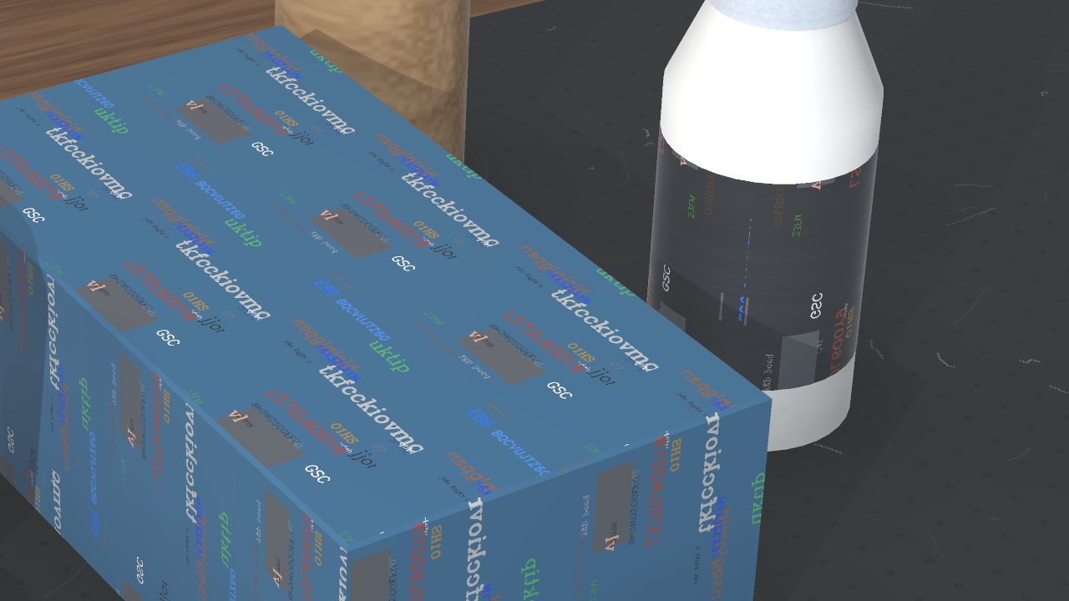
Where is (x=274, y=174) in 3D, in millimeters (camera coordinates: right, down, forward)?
(-51, -25, 709)

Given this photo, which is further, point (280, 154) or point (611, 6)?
point (611, 6)

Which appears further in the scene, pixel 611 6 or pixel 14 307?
pixel 611 6

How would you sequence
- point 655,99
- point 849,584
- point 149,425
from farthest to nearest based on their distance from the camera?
1. point 655,99
2. point 849,584
3. point 149,425

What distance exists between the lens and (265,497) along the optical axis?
0.624 meters

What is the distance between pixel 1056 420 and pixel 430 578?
0.189m

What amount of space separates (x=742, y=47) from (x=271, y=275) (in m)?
0.103

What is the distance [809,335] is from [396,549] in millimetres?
147

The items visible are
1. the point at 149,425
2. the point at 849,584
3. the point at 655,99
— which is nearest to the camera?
the point at 149,425

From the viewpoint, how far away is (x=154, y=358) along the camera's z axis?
2.136 ft

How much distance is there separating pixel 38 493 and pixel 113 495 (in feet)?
0.114

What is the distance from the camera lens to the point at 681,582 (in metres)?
0.659

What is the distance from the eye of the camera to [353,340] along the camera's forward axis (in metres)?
0.659

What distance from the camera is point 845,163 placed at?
712 millimetres

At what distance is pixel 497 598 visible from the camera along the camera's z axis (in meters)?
0.632

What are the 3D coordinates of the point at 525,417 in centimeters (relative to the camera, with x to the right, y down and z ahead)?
(-0.2, 2.1, 64.0)

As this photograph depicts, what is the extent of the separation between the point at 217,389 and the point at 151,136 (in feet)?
0.305

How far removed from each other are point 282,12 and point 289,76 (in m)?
0.053

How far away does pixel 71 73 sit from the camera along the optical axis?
8.733 ft

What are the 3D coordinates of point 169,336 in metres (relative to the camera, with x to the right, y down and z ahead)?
(-0.066, 0.007, 0.657)

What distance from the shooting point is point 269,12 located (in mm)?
2759

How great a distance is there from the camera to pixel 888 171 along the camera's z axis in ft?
2.769

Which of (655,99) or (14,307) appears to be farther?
(655,99)
